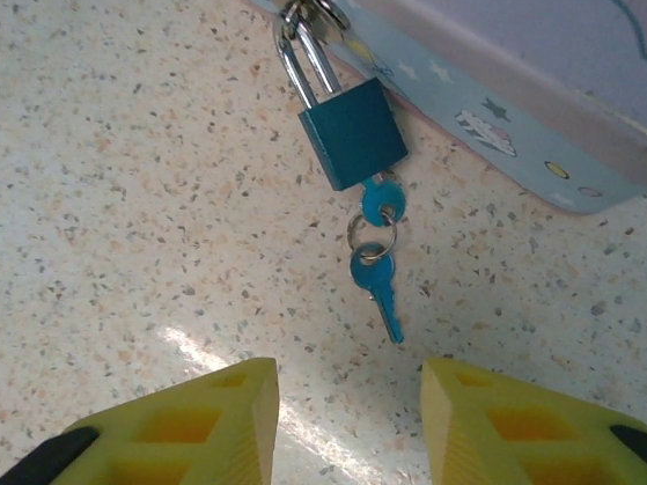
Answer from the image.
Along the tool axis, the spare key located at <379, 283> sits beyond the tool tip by 4 cm.
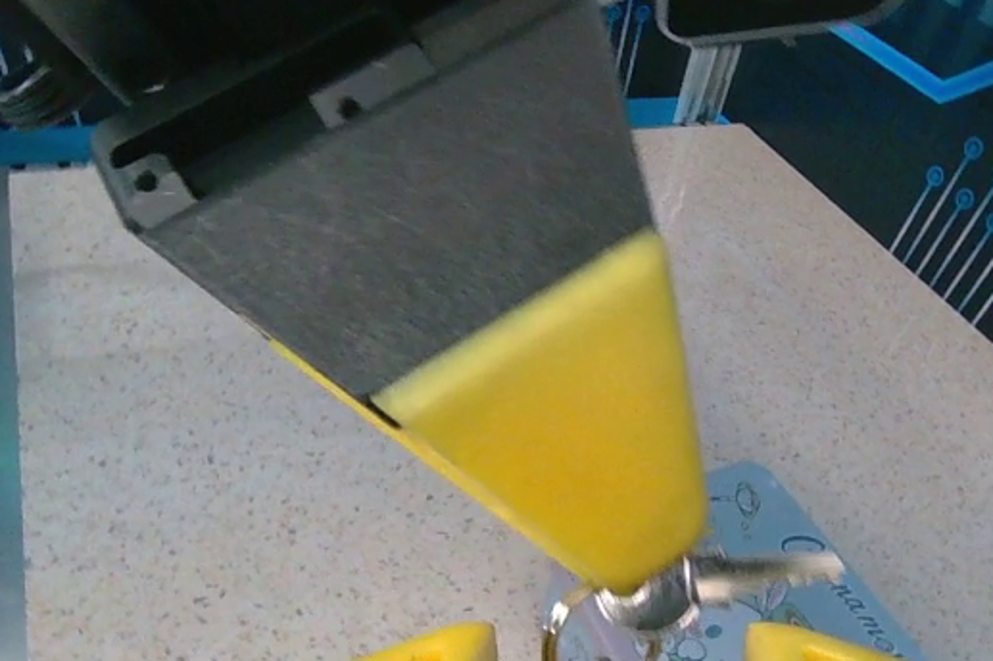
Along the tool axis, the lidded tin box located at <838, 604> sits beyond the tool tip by 20 cm.
